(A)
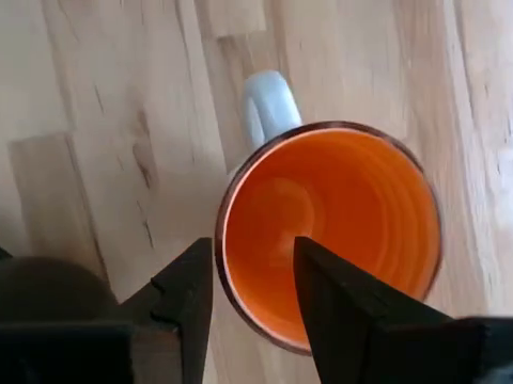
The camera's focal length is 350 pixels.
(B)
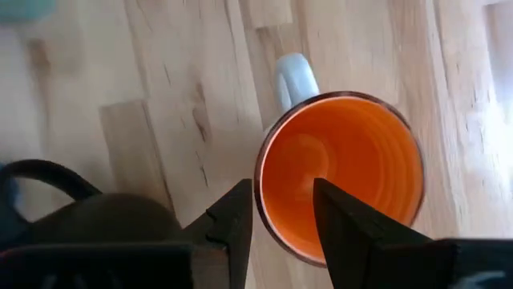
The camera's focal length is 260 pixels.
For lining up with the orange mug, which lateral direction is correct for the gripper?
right
